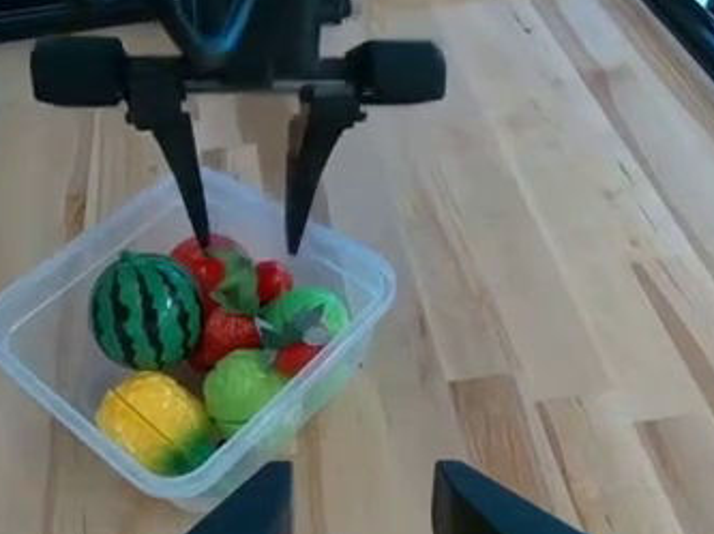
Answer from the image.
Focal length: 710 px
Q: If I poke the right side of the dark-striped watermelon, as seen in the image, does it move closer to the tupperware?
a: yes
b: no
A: b
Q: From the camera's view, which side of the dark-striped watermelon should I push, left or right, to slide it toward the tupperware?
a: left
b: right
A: a
